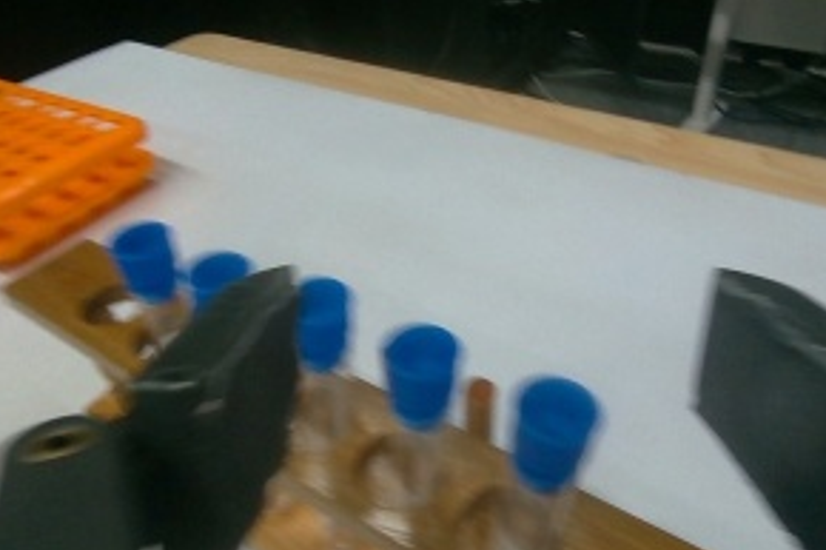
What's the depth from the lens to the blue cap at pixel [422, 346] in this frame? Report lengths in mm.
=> Seen from the camera, the blue cap at pixel [422, 346] lies at a depth of 131 mm.
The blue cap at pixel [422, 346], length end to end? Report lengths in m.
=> Based on the photo, the length of the blue cap at pixel [422, 346] is estimated at 0.022 m.
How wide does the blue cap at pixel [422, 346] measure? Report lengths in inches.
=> Measured across, the blue cap at pixel [422, 346] comes to 0.5 in.
